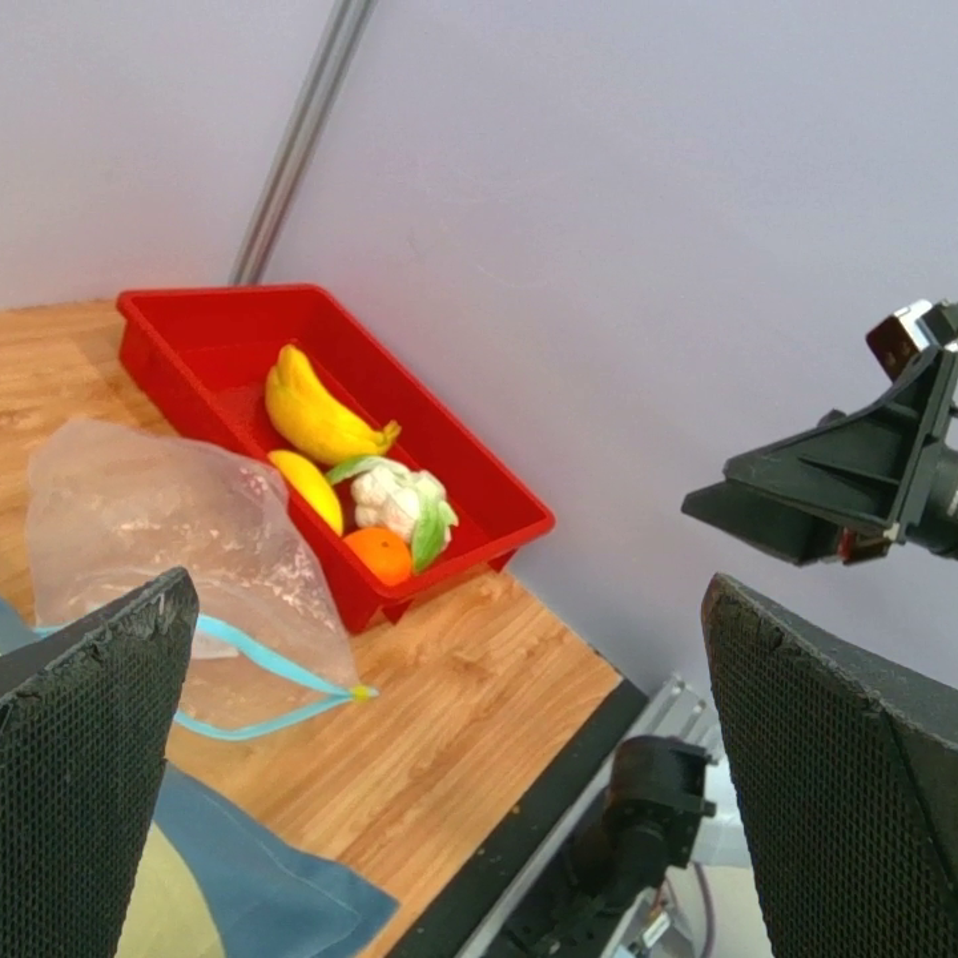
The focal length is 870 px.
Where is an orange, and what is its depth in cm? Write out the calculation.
Position in the image: (378, 543)
Endpoints: (361, 528), (408, 578)
Apparent size = √((408 − 361)² + (578 − 528)²) = 69 px
True size ≈ 6.3 cm
Distance from the camera = focal length × true size / apparent size = 870 × 6.3 / 69 = 79.4 cm
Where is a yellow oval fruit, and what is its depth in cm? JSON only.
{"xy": [308, 480], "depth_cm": 82.6}
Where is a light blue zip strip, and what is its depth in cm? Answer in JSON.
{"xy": [265, 653], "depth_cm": 59.7}
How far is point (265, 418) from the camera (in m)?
0.96
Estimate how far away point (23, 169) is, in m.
0.80
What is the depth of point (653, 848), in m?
0.61
